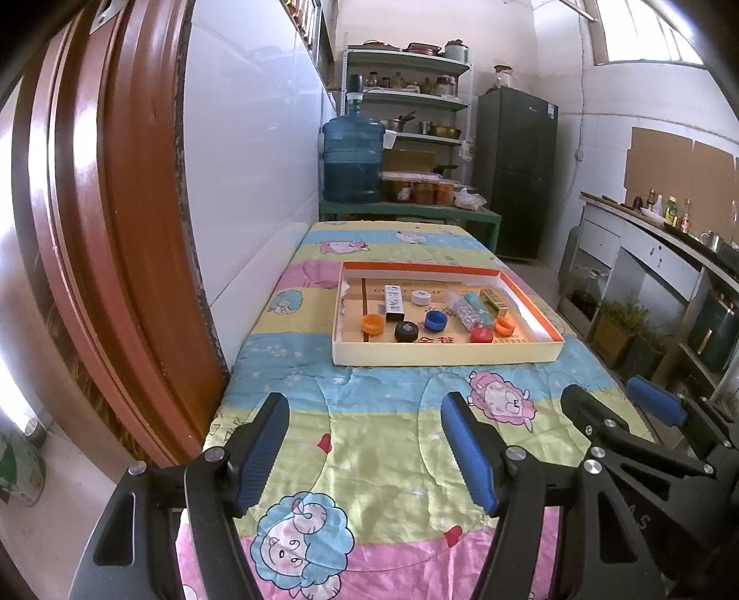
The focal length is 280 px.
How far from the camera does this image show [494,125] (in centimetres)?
158.8

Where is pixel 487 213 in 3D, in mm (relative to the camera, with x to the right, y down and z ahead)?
(544, -490, 1127)

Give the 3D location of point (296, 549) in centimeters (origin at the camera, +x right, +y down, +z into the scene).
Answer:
(-4.8, 15.6, 14.5)

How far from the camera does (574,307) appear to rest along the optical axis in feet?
4.34

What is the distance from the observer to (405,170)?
1.15 metres

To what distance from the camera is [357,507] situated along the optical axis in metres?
0.18

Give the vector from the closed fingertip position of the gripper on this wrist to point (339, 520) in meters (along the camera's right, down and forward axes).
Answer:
(-0.019, 0.108, 0.038)

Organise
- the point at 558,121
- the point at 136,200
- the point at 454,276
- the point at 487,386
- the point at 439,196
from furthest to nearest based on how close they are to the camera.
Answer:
the point at 558,121 → the point at 439,196 → the point at 454,276 → the point at 487,386 → the point at 136,200

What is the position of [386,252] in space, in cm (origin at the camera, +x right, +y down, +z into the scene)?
(4.5, -15.7, 61.9)

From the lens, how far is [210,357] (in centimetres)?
26.1

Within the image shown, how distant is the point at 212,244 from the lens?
0.846ft

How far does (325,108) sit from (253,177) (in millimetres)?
1038

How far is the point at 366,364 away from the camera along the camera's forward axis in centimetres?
30.6

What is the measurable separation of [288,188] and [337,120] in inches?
25.07

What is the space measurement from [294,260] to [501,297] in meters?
0.41

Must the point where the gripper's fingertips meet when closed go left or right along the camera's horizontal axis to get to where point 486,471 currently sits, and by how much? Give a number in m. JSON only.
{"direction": "right", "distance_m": 0.035}

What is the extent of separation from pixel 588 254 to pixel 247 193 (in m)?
1.67

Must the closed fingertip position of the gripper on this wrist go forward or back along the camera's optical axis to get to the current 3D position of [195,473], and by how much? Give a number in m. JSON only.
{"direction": "back", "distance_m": 0.069}

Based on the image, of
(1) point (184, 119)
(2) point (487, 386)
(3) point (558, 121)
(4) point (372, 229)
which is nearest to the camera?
(1) point (184, 119)

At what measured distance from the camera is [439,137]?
5.940ft

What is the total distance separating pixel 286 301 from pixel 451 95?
95.84 inches

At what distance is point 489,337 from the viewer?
34.2 centimetres

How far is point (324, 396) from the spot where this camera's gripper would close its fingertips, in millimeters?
151

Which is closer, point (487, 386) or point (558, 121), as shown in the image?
point (487, 386)

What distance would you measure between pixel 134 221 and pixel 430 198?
120.9 centimetres
